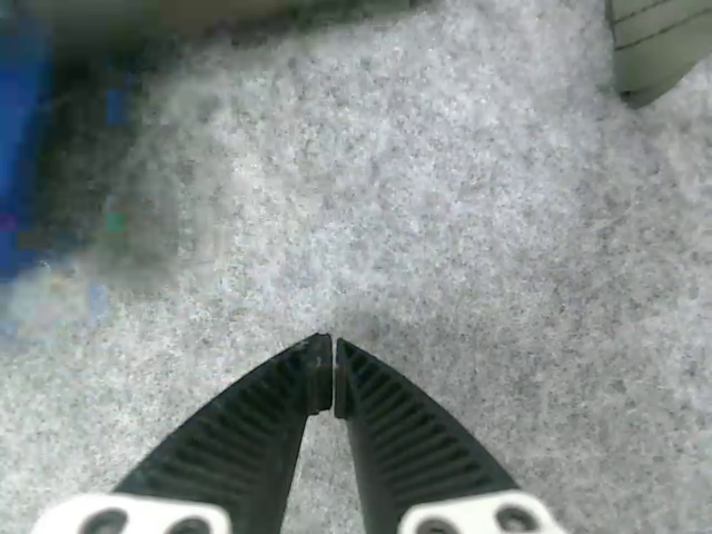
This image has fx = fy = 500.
> Please give distance of the spot at pixel <7, 455> from the spot at pixel <94, 161>. Measure in millimetres.
82 mm
> Quick one: depth of the spot at pixel <413, 504> (millimetres)?
80 mm
> what depth is the spot at pixel <94, 161> at
Measure in millimetres.
140 mm
